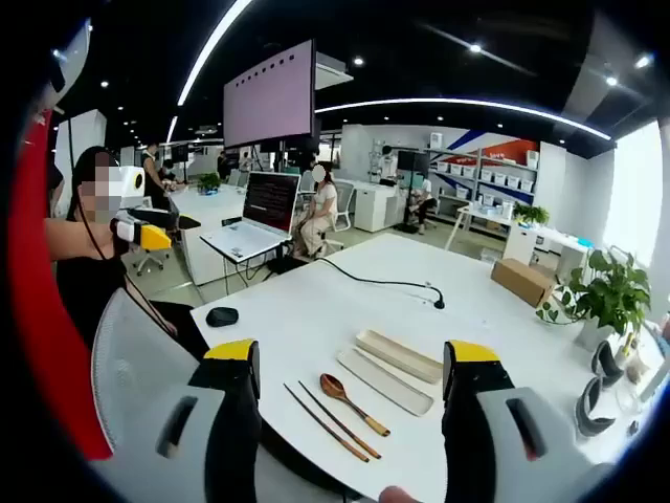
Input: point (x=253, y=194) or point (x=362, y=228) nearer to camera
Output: point (x=253, y=194)
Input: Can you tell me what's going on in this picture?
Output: A gripper is held over a white table with a spoon, chopsticks and a long pale box on it, in a busy office with people, desks, screens and plants.
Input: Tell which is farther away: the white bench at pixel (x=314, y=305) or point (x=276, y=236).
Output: point (x=276, y=236)
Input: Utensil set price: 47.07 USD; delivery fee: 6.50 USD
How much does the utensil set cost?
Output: The utensil set costs 47.07 USD.
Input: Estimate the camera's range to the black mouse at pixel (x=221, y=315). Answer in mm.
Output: 517 mm
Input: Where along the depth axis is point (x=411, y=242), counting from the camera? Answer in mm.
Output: 1277 mm
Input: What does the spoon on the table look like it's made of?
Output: Wood, it seems.
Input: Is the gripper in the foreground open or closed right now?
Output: It's open.
